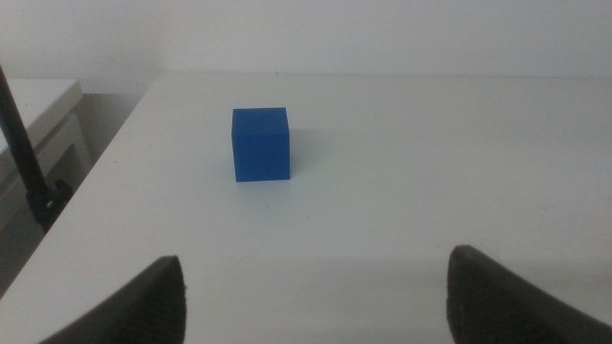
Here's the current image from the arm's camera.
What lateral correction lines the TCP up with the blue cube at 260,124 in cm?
left by 4
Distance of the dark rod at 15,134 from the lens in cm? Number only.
42
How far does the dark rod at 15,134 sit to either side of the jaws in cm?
left by 28
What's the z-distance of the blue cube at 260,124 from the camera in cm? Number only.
39
